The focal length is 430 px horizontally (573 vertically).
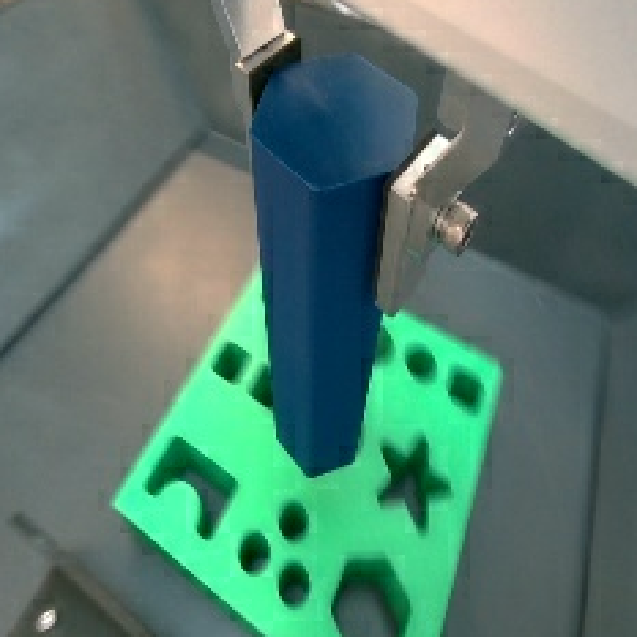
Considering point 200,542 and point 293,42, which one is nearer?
point 293,42

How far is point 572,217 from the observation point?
1.421ft

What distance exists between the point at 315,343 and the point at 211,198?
42.3 centimetres

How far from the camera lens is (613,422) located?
393mm

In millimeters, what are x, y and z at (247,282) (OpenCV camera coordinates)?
(-80, -30, 477)

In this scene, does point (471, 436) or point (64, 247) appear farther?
point (64, 247)

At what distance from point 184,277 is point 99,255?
10.6 cm

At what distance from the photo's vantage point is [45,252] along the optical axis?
45.7 centimetres

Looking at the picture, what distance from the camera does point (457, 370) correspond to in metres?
0.38

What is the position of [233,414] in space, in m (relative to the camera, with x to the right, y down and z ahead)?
(-0.069, 0.058, 0.346)

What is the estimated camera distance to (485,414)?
13.93 inches

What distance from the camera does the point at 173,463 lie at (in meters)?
0.35

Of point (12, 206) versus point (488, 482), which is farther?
point (12, 206)

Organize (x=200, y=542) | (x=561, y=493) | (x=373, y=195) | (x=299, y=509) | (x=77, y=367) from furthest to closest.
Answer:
(x=77, y=367), (x=561, y=493), (x=299, y=509), (x=200, y=542), (x=373, y=195)

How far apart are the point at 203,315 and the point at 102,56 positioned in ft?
0.95

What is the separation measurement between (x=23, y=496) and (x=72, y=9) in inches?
16.38

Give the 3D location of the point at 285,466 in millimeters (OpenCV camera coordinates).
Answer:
(-25, 85, 327)

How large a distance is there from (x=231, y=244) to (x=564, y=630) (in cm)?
41.9

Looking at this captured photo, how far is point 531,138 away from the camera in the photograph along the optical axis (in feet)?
1.36

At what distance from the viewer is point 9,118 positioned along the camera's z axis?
442 mm

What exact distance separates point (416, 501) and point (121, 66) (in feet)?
1.69

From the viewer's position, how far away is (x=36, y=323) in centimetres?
44.2

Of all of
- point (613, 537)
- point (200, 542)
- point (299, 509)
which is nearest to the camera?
point (200, 542)
